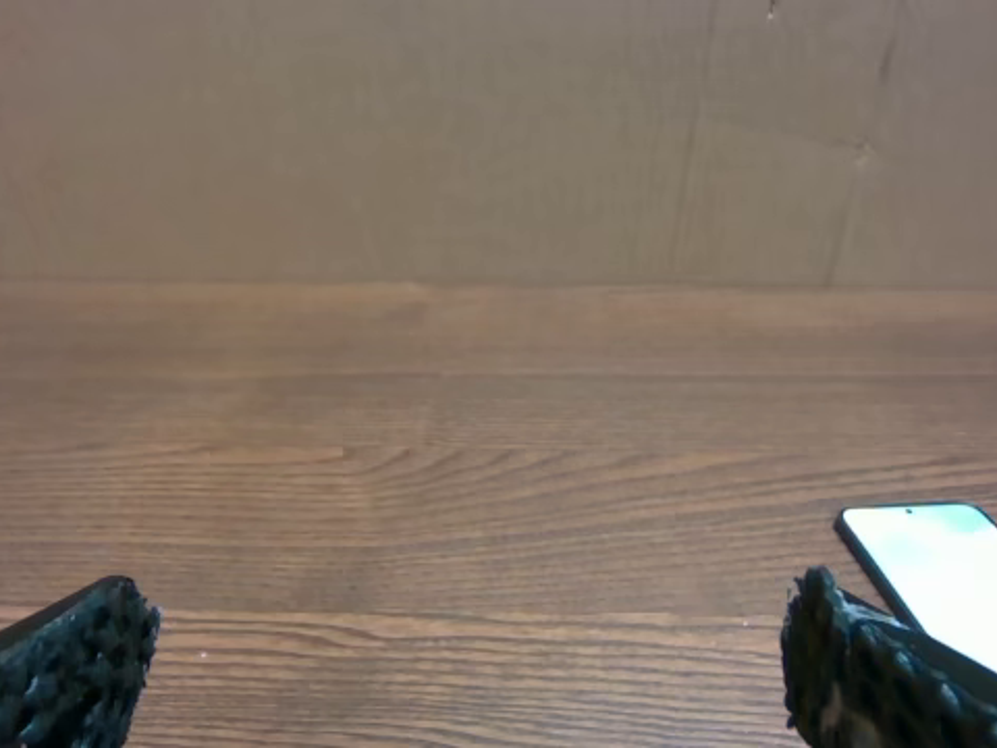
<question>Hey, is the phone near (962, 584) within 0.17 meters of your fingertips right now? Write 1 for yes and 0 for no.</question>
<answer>0</answer>
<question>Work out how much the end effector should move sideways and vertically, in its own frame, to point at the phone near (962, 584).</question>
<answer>right 0.221 meters / down 0.147 meters</answer>
